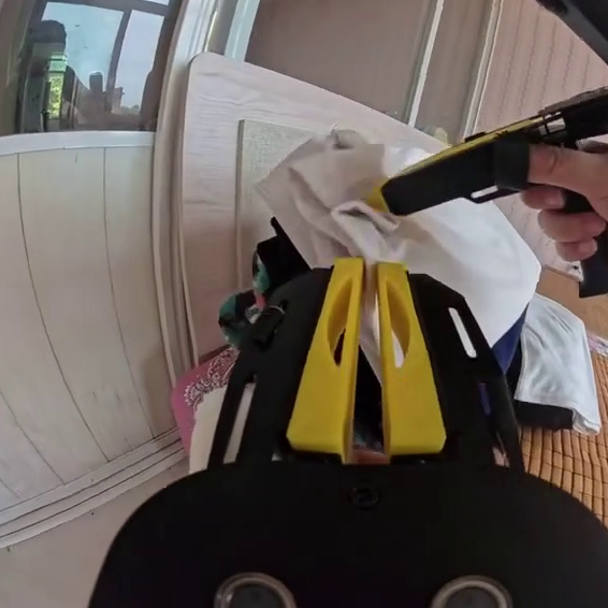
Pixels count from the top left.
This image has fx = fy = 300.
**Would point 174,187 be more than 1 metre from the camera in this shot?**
no

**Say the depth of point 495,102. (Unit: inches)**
59.5 inches

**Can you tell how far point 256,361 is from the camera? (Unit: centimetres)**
8.3 centimetres

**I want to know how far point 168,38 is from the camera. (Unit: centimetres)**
44.4 centimetres

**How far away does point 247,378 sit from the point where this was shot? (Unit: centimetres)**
8.1 centimetres

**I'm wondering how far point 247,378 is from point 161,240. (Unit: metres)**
0.628 metres

